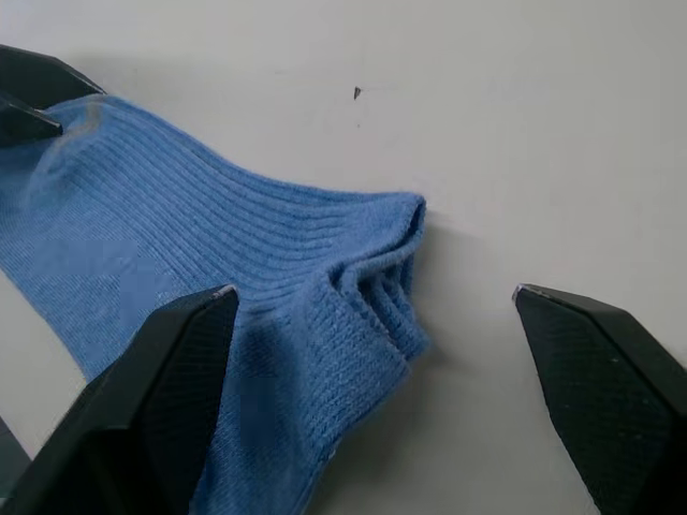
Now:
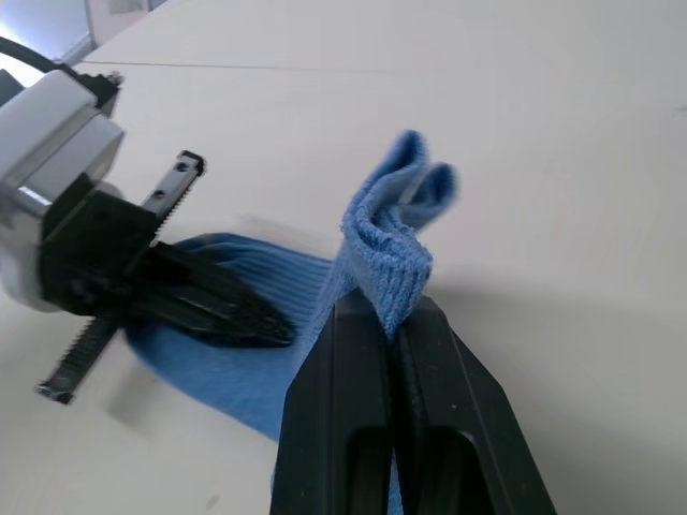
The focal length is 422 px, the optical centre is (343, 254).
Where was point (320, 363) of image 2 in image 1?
on the gripper
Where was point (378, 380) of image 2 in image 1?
on the gripper
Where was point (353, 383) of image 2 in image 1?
on the gripper
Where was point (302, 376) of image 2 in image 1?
on the gripper
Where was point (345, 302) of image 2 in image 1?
on the gripper
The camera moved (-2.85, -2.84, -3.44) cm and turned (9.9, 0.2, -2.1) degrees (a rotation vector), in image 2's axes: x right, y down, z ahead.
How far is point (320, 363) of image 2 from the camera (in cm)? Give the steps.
Same point in image 1: it moves with the camera, so can't triangulate
Estimated depth: about 6.5 cm
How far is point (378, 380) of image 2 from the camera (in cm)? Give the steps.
Same point in image 1: it moves with the camera, so can't triangulate
Estimated depth: about 6.2 cm
